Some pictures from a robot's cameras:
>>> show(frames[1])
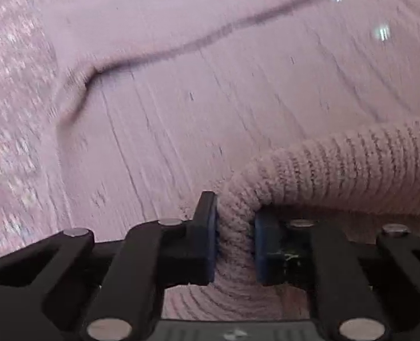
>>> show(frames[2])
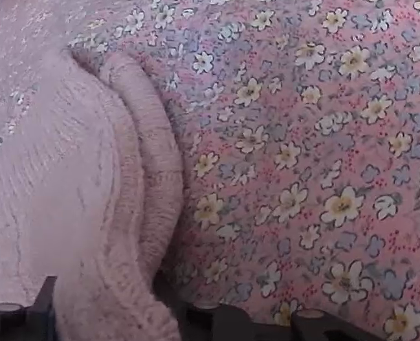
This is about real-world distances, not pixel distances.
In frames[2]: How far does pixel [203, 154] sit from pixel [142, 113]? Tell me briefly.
Looks like 0.029 m.

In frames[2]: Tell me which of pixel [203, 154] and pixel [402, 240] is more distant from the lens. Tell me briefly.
Pixel [203, 154], I'd say.

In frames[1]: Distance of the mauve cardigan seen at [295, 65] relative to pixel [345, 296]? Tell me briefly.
Straight line: 0.225 m.

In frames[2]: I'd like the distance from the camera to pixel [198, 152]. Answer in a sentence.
That's 0.161 m.

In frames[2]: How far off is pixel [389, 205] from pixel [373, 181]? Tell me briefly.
Around 0.008 m, point to point.

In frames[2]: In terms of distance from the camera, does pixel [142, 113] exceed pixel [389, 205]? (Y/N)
Y.

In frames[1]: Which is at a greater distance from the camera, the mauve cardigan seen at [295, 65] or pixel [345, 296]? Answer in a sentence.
That's the mauve cardigan seen at [295, 65].

